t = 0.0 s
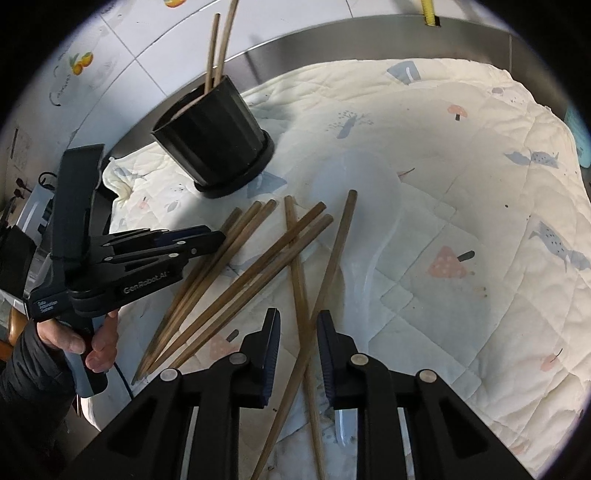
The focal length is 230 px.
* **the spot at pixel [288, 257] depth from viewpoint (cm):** 17.0
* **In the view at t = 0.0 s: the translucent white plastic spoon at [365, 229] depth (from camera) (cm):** 15.4
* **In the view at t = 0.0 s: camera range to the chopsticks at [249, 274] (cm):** 17.7
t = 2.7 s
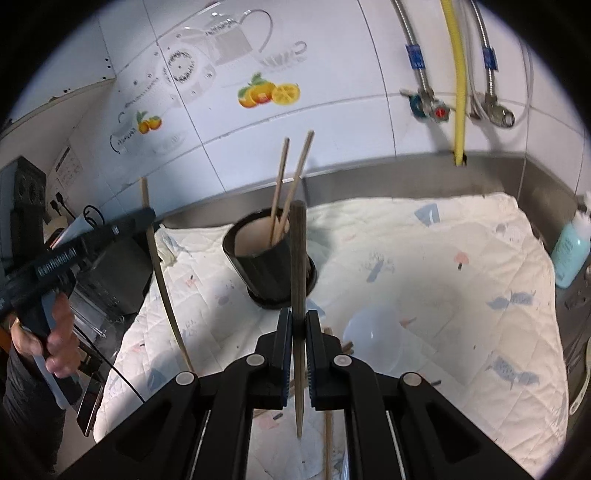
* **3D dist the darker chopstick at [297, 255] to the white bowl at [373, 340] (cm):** 20.6
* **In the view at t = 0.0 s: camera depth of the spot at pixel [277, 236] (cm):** 18.9
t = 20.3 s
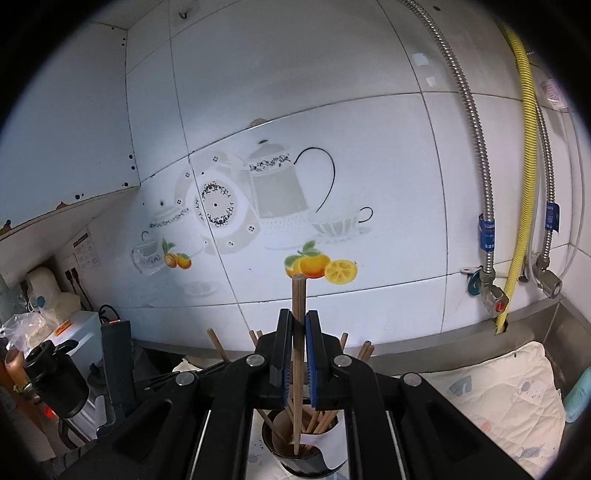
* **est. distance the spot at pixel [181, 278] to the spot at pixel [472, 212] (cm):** 47.7
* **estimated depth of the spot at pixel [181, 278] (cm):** 37.3
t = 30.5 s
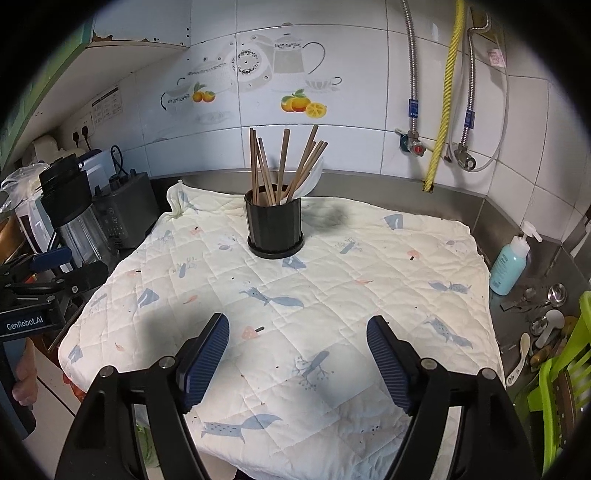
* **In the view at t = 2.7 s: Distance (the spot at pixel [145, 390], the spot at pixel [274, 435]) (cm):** 24.3
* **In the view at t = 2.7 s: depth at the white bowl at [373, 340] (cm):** 25.0
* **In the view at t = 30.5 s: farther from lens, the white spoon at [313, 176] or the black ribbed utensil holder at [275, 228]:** black ribbed utensil holder
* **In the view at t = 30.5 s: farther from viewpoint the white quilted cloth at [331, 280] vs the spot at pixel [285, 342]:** white quilted cloth at [331, 280]
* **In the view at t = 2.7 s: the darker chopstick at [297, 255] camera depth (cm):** 9.7
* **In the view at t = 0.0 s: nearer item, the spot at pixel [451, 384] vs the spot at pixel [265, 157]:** spot at pixel [451, 384]
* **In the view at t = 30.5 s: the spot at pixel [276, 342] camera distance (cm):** 29.1
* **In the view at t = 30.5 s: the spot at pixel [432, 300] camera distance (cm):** 33.0
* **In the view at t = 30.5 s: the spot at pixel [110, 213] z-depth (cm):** 40.2
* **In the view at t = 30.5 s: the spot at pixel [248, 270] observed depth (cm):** 40.4
